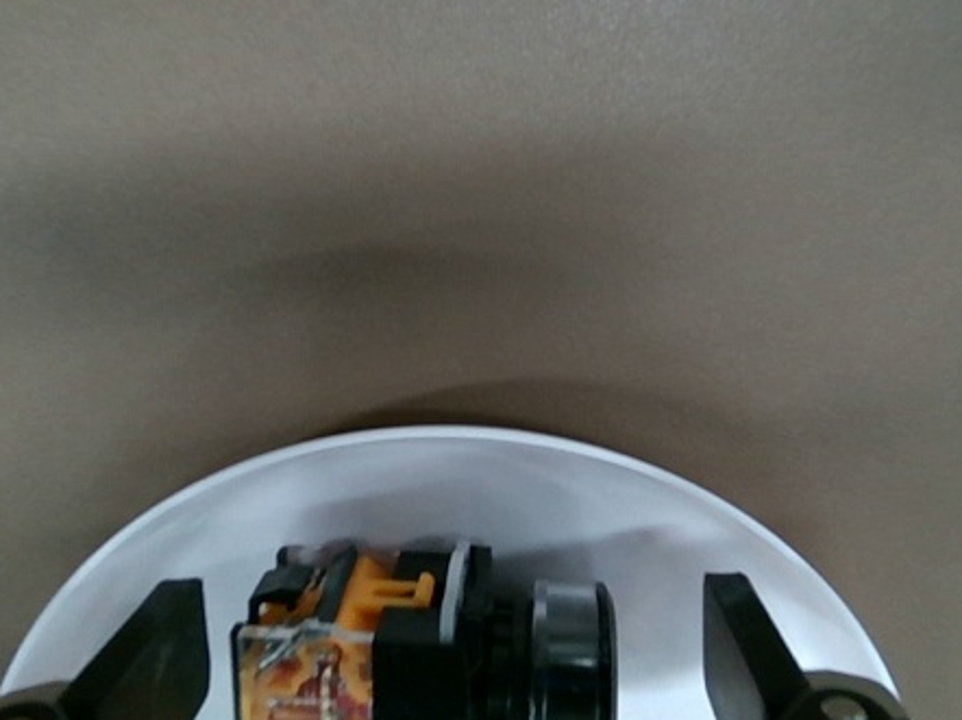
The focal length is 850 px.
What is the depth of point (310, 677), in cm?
14.7
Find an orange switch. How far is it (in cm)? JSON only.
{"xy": [429, 675], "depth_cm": 14.5}
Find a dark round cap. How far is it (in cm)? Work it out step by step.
Position in the image: (571, 684)
Endpoints: (531, 683), (613, 685)
Span in the image = √((613 - 531)² + (685 - 683)²) = 82 px
Actual span ≈ 1.5 cm
Depth = focal length · actual span / span in the image = 850 · 1.5 / 82 = 15.5 cm
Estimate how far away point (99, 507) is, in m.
0.169
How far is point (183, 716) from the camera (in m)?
0.140
